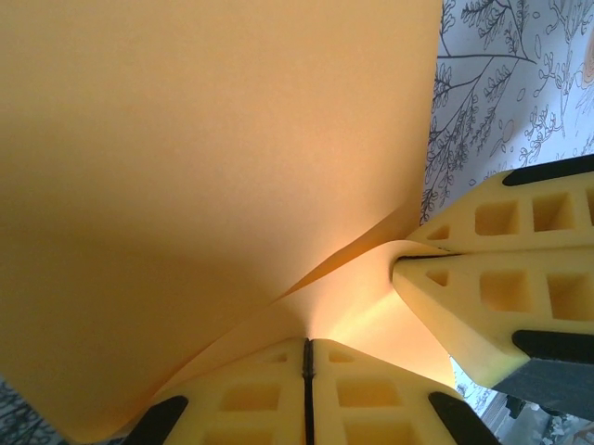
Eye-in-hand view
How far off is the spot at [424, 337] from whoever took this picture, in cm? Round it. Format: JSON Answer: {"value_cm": 13}
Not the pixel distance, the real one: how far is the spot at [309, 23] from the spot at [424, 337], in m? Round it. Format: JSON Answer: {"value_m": 0.11}
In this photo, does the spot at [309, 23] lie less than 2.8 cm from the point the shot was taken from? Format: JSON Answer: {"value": false}
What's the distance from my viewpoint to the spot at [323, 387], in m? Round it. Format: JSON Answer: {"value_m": 0.07}
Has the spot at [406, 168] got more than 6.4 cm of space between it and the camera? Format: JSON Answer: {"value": true}
